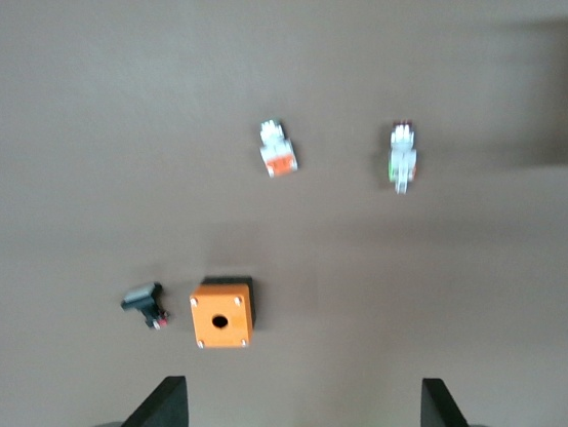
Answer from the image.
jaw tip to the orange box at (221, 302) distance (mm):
380
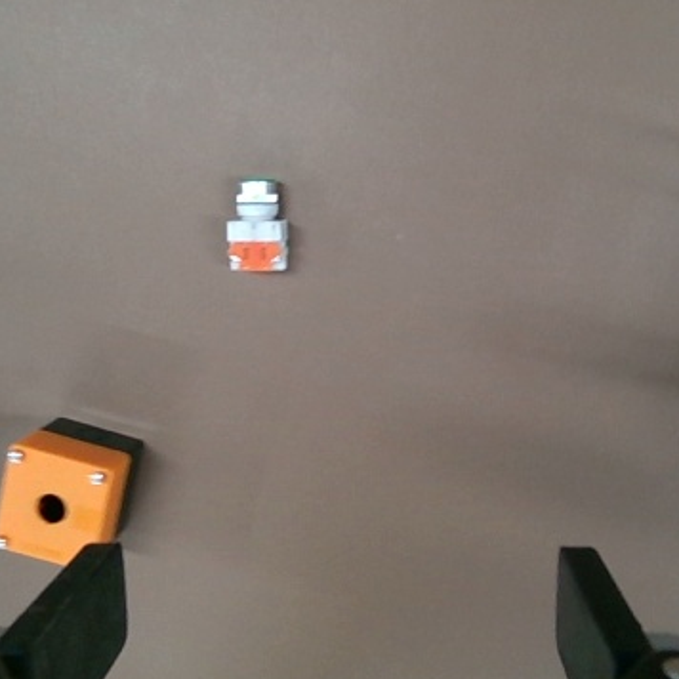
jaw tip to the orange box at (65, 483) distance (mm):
399
